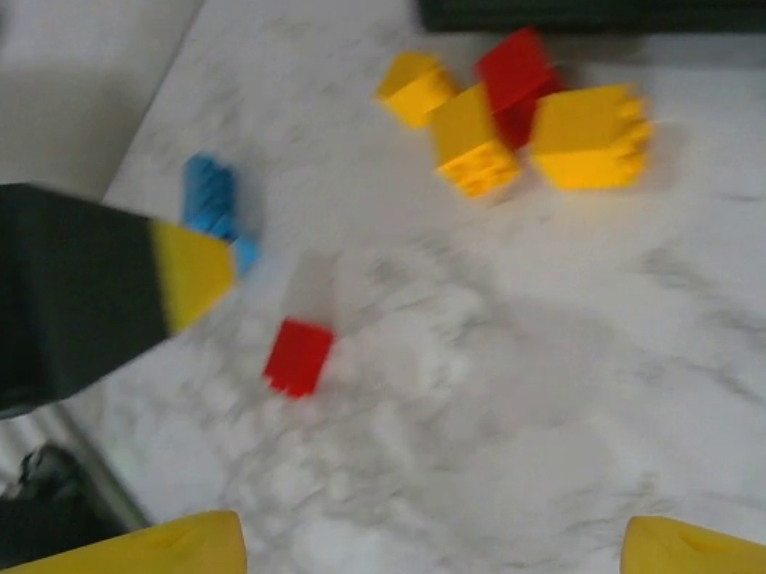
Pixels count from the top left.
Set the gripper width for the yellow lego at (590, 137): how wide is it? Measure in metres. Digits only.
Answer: 0.05
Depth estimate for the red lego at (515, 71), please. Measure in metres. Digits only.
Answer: 0.27
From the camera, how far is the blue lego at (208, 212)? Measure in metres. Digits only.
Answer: 0.41
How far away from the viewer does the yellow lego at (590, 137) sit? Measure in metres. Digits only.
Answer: 0.24
